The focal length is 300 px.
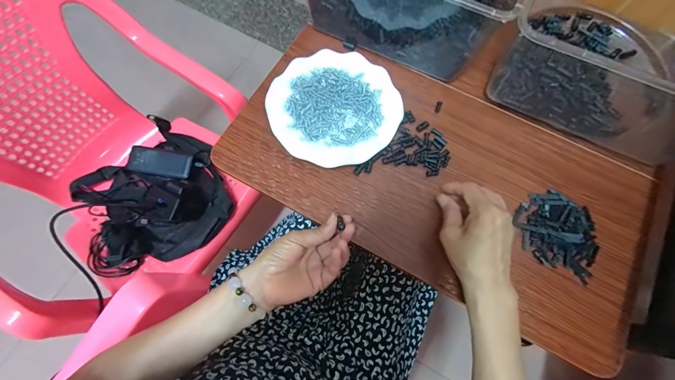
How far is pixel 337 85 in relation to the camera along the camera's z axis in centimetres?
44.7

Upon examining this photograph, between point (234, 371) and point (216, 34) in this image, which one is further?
point (216, 34)

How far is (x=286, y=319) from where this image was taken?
46.7cm

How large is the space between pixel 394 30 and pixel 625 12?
1.291 ft

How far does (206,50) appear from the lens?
3.440 feet

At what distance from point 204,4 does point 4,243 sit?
3.273 feet

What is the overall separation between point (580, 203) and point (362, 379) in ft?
1.268

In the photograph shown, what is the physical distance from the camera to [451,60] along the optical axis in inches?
17.54

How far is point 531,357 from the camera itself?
786 millimetres

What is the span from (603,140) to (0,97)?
3.035 ft

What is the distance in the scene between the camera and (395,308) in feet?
1.500

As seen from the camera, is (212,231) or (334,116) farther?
(212,231)

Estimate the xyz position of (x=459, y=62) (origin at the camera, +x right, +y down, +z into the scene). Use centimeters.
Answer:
(18.0, -18.9, 44.5)

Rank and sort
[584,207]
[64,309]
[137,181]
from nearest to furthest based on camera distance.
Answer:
1. [584,207]
2. [64,309]
3. [137,181]

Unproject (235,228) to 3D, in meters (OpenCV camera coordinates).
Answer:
(-0.217, 0.081, 0.639)

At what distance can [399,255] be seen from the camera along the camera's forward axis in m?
0.402

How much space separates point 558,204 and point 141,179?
76.1 cm

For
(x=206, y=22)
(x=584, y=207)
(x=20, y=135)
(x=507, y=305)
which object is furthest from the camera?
(x=206, y=22)

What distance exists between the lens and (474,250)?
0.317 m

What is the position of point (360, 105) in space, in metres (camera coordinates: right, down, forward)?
(0.033, -0.125, 0.442)

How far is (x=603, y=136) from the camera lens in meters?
0.433

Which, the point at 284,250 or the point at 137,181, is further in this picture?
the point at 137,181

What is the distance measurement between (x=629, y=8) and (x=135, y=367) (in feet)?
2.823
